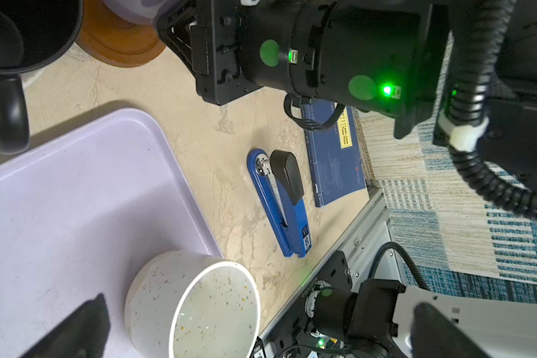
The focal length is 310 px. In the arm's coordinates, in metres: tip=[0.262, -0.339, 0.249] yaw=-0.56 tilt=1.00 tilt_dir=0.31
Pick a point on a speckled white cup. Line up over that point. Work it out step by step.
Speckled white cup: at (168, 315)
Going straight down, the gripper lands at: (60, 259)
Error right in the picture ≈ 0.052 m
Error up in the picture ≈ -0.034 m
Picture right, in the arm's axes = (cos(yaw), sin(yaw)) = (cos(-0.56), sin(-0.56)) = (0.847, -0.531)
Picture up, in the arm's axes = (-sin(yaw), cos(yaw)) = (0.531, 0.847)
Move = error right * picture right + error up * picture up = 0.052 * (0.847, -0.531) + (-0.034) * (0.531, 0.847) = (0.026, -0.056) m
Goal = tip + move = (0.262, -0.339) + (0.026, -0.056) = (0.288, -0.395) m
Distance to move = sqrt(0.026^2 + (-0.056)^2) = 0.062 m
Lined up already (within 0.02 m)? 0.062 >= 0.02, so no
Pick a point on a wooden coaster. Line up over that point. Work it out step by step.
Wooden coaster: at (124, 45)
Going straight down, the gripper lands at: (60, 259)
Error right in the picture ≈ 0.026 m
Error up in the picture ≈ 0.180 m
Picture right, in the arm's axes = (cos(yaw), sin(yaw)) = (cos(-0.56), sin(-0.56)) = (0.847, -0.531)
Picture up, in the arm's axes = (-sin(yaw), cos(yaw)) = (0.531, 0.847)
Move = error right * picture right + error up * picture up = 0.026 * (0.847, -0.531) + 0.180 * (0.531, 0.847) = (0.118, 0.139) m
Goal = tip + move = (0.262, -0.339) + (0.118, 0.139) = (0.380, -0.200) m
Distance to move = sqrt(0.118^2 + 0.139^2) = 0.182 m
Lined up already (within 0.02 m)? 0.182 >= 0.02, so no
